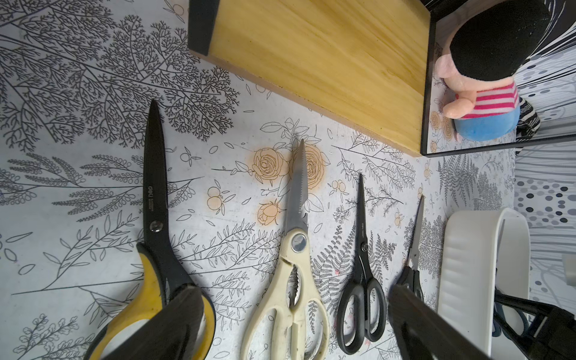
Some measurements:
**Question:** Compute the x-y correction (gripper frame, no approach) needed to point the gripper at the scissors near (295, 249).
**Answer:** You'd move 0.003 metres to the right and 0.038 metres down.

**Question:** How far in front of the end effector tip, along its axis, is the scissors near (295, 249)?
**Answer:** About 0.067 metres, forward only.

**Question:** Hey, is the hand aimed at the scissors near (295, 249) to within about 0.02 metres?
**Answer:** no

